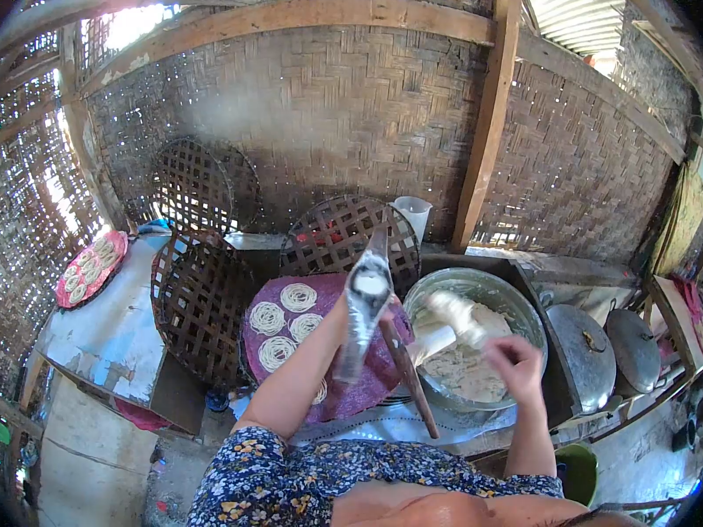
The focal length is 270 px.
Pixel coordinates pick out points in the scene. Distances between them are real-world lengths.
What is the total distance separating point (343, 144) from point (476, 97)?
1.347 ft

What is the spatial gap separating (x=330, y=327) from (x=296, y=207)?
59.2 cm

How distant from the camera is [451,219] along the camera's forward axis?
89.0 centimetres

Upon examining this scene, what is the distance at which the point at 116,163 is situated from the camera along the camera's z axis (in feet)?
2.405

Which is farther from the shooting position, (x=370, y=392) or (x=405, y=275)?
(x=405, y=275)

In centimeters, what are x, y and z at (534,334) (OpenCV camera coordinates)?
(50.2, 19.5, 59.8)

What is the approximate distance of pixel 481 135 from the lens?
623 mm

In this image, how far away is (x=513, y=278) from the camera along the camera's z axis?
0.753 meters

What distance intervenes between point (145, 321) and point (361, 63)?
826 mm

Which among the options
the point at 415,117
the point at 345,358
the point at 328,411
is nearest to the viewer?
the point at 345,358

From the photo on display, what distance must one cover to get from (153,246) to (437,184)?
934mm

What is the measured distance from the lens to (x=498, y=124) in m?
0.547

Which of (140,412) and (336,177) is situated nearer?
(140,412)

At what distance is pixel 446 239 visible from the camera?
0.952 metres

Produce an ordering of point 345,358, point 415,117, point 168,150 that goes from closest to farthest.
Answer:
point 345,358
point 415,117
point 168,150

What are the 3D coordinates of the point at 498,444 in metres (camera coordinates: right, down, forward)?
(0.377, 0.461, 0.496)

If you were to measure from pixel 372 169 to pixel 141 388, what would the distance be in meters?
0.818

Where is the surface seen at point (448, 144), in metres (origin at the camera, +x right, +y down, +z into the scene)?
(0.282, -0.347, 0.693)

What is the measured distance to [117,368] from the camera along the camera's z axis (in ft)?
1.265

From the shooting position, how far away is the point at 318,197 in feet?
2.797

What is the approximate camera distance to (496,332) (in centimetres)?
65.7

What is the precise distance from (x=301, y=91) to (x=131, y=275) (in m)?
0.703
